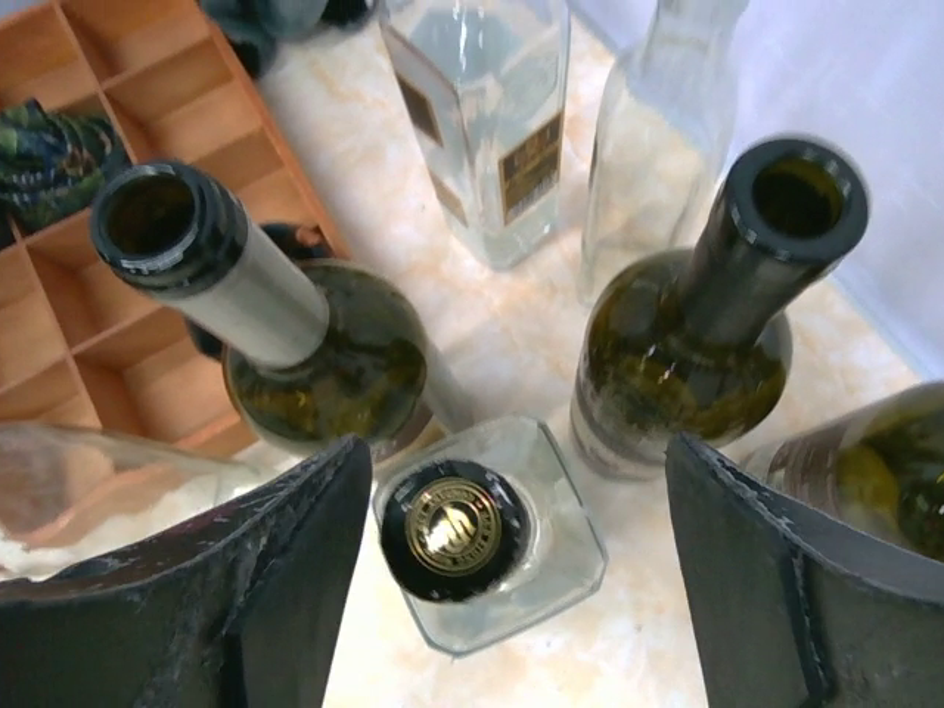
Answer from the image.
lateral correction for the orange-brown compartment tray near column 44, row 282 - left
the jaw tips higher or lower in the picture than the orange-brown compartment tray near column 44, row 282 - lower
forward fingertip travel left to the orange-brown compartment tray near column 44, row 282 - 20.9 centimeters
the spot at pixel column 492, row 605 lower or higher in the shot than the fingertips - lower
